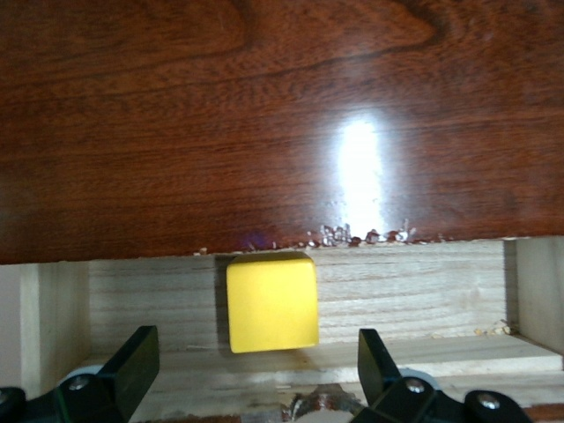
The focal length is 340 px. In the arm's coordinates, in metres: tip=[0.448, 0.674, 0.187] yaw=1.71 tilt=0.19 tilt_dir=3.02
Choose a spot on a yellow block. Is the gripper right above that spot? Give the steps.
Yellow block: at (273, 285)
Spot straight below the gripper: (262, 325)
Offset right in the picture ≈ 0.006 m
Offset up in the picture ≈ 0.020 m
Picture right, in the arm's axes = (cos(yaw), sin(yaw)) = (cos(1.71), sin(1.71)) = (-0.139, 0.990)
Picture up, in the arm's axes = (-sin(yaw), cos(yaw)) = (-0.990, -0.139)
Move = offset right * picture right + offset up * picture up = 0.006 * (-0.139, 0.990) + 0.020 * (-0.990, -0.139) = (-0.021, 0.003) m
New position = tip + move = (0.448, 0.674) + (-0.021, 0.003) = (0.427, 0.677) m
Distance to move = sqrt((-0.021)^2 + 0.003^2) = 0.021 m
Lined up (within 0.02 m)? 0.021 >= 0.02, so no
